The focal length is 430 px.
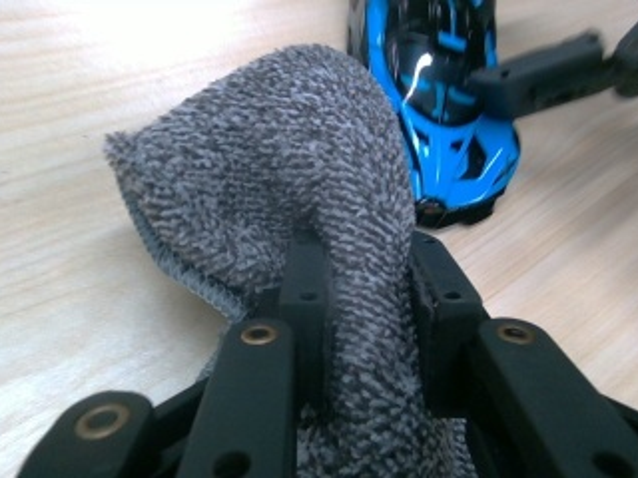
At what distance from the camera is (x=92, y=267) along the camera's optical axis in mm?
127

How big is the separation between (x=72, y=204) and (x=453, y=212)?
0.13m

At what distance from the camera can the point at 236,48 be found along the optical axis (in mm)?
182

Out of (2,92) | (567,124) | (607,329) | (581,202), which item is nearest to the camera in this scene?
(2,92)

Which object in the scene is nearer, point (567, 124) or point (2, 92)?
point (2, 92)

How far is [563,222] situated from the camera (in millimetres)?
185

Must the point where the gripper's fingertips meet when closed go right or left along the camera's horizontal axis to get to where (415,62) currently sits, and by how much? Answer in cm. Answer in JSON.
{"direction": "right", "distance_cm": 2.7}

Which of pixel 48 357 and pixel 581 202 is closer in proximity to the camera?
pixel 48 357

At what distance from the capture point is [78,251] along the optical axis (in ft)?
0.42

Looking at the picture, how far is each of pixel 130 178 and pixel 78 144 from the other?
6.6cm

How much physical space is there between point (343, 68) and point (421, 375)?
6.9cm

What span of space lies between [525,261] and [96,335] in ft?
0.50

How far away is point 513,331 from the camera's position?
6.9 cm

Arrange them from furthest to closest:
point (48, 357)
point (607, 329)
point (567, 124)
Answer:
point (567, 124) → point (607, 329) → point (48, 357)

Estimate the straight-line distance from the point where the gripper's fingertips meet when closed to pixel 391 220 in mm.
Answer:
26

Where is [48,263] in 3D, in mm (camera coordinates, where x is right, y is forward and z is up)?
(-78, 125, -7)

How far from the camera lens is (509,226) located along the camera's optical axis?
0.576 ft

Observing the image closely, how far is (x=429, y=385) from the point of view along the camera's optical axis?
74 mm

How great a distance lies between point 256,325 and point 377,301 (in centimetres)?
2.4

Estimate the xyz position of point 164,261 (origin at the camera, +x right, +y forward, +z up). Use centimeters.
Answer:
(-3.5, 9.9, -0.5)

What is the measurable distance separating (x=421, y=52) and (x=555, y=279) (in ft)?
0.34

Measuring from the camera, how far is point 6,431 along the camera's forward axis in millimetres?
105

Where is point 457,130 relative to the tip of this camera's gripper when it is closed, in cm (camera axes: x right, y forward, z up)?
(4.1, 4.6, 4.8)

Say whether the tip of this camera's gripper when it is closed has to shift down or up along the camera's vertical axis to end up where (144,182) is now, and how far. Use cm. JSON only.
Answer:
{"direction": "up", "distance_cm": 2.0}

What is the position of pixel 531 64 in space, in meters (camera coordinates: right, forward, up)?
(0.072, 0.146, 0.059)

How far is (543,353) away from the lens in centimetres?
6.3

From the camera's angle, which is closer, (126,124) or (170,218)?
(170,218)
